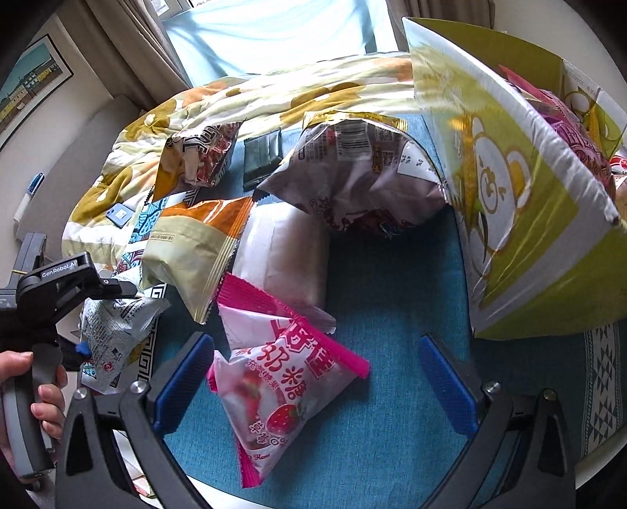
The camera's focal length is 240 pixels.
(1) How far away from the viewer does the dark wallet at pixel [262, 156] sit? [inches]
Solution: 9.7 inches
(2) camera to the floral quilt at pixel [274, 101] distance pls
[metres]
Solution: 0.667 metres
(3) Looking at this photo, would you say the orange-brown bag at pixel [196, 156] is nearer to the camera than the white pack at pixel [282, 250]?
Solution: no
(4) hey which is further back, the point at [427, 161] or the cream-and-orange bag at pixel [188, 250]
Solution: the cream-and-orange bag at pixel [188, 250]
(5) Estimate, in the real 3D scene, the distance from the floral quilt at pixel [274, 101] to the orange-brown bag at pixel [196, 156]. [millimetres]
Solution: 639 millimetres
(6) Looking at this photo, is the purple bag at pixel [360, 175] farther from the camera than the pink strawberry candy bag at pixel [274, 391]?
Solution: yes
